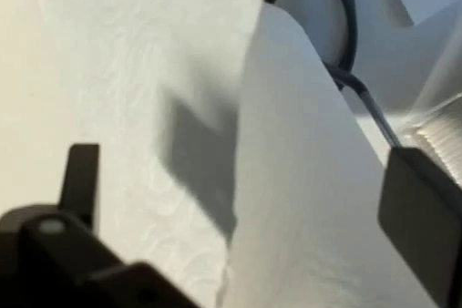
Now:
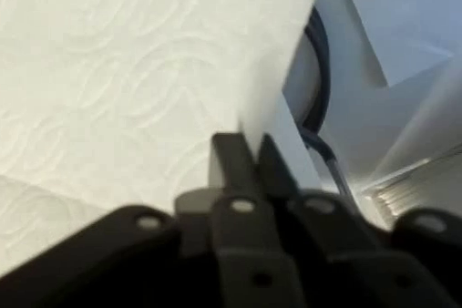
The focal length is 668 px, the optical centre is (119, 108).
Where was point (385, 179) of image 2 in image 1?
[424, 114]
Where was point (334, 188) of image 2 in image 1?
[372, 121]
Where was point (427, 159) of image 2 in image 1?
out of view
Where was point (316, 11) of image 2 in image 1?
out of view
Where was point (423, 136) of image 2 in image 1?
[454, 70]
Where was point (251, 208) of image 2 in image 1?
on the gripper
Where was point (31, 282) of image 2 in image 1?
on the gripper
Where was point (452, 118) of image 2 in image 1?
out of view
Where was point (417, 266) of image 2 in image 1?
on the gripper
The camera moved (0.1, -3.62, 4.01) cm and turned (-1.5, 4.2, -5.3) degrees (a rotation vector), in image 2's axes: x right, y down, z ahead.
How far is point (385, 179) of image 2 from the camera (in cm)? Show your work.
Match in image 1: (424, 114)
Lens distortion: small
Without the rotation = (424, 114) rotated by (1.5, -4.2, 5.3) degrees = (366, 122)
Shift in y = 122 - 179 = -57 px
Pixels from centre = 122 - 108 = 14 px
Depth = (focal length · move down - pixels from centre · move ahead) / shift = (668 · (-3.62) - 14 · 4.01) / (-57) = (-2418.16 - 56.14) / (-57) = -2474.3 / (-57) = 43.4 cm
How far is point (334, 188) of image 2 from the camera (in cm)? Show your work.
Match in image 1: (372, 121)
Lens distortion: small
Without the rotation = (372, 121) rotated by (1.5, -4.2, 5.3) degrees = (316, 124)
Shift in y = 124 - 188 = -64 px
Pixels from centre = 124 - 108 = 16 px
Depth = (focal length · move down - pixels from centre · move ahead) / shift = (668 · (-3.62) - 16 · 4.01) / (-64) = (-2418.16 - 64.16) / (-64) = -2482.32 / (-64) = 38.8 cm
